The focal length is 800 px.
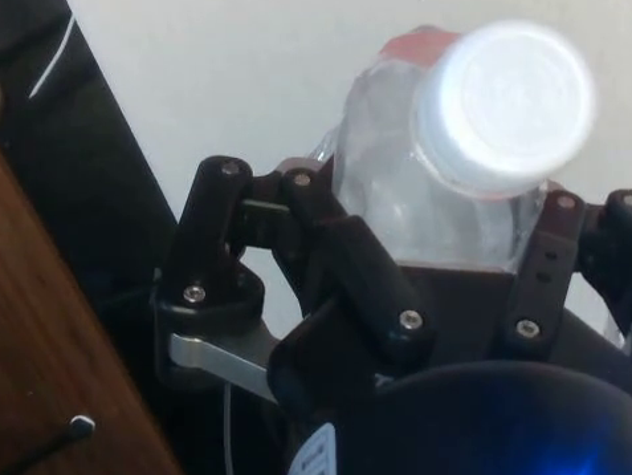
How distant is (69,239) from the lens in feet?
6.368

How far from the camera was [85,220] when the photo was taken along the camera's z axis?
6.195 ft

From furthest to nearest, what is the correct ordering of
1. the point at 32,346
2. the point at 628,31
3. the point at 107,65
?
the point at 32,346
the point at 107,65
the point at 628,31

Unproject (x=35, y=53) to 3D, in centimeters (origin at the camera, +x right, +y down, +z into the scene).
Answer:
(-55.8, -36.4, 162.1)

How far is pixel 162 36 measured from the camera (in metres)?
0.673

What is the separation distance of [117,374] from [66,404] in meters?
0.114

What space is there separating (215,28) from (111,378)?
1.697ft

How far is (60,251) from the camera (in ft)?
3.058

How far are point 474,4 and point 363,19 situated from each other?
0.083 meters

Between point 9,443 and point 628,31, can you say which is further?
point 9,443

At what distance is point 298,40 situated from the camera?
2.093 ft

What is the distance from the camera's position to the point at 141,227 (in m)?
1.862

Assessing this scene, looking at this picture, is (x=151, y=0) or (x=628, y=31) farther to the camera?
(x=151, y=0)

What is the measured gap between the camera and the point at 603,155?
0.614 meters

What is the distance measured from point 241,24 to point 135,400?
0.547 meters

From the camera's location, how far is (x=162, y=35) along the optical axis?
67.2 centimetres

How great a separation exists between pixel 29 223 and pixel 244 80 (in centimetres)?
35.9

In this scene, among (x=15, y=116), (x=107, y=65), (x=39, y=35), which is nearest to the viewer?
(x=107, y=65)

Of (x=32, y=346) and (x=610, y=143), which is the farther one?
(x=32, y=346)

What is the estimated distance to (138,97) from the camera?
714 mm

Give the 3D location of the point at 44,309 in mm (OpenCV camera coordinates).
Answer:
(-325, 87, 967)

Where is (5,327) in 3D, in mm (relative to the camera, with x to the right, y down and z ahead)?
(-387, 112, 1008)
